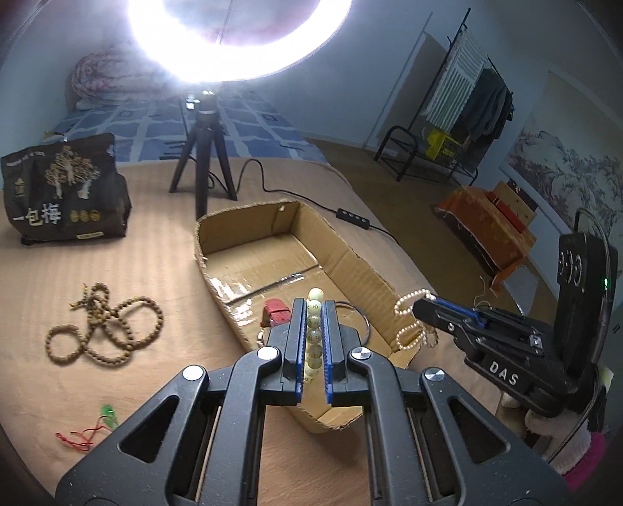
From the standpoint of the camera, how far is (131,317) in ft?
0.653

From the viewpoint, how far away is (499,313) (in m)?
0.153

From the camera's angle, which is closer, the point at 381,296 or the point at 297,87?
the point at 381,296

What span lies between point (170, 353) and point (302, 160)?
54.0cm

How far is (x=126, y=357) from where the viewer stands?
0.551ft

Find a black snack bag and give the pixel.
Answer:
(65, 191)

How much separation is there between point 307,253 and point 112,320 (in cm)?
28.1

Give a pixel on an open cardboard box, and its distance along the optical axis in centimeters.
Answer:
(249,241), 33.4 centimeters

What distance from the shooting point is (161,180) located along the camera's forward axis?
0.371 m

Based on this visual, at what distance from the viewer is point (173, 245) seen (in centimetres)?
28.9

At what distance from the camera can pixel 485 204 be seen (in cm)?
129.9

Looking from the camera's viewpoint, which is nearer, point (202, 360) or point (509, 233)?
point (202, 360)

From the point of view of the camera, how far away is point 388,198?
1.430 metres

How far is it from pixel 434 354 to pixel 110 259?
18.87 inches

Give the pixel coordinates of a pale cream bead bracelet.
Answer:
[313,336]

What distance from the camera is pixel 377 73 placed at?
4.903 ft

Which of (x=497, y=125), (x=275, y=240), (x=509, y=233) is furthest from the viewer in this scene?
(x=497, y=125)

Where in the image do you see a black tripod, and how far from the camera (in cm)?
[205, 155], 27.6 cm

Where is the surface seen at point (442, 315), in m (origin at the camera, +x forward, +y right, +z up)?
(0.153, 0.095, -0.052)

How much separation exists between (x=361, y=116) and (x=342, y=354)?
2084 millimetres

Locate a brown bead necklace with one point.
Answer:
(104,331)

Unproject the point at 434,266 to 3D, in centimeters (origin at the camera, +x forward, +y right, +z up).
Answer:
(108.3, 60.7, -10.1)
